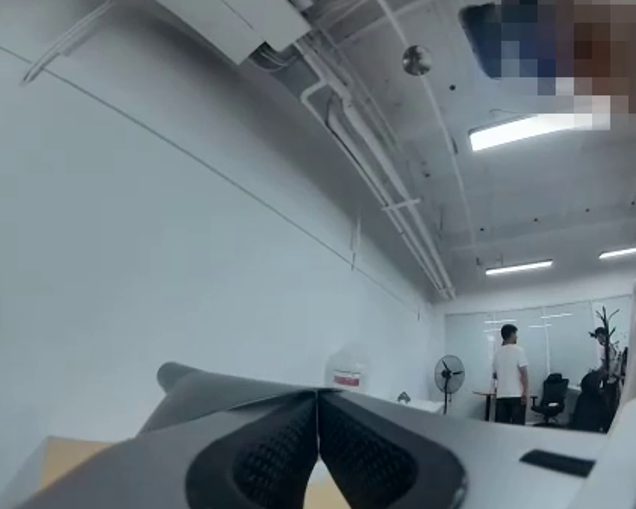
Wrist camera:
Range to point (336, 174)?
235.0 centimetres
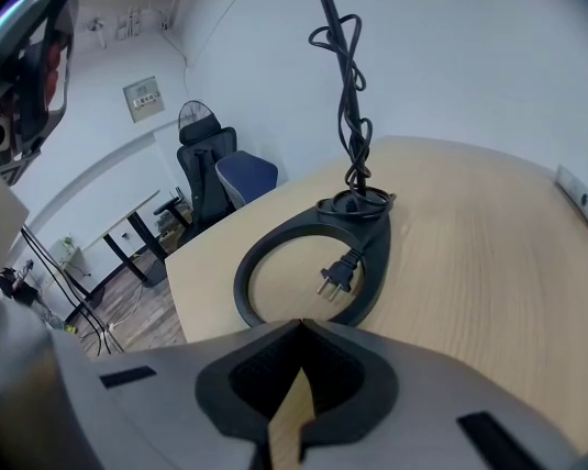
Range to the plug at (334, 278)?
13.6 centimetres
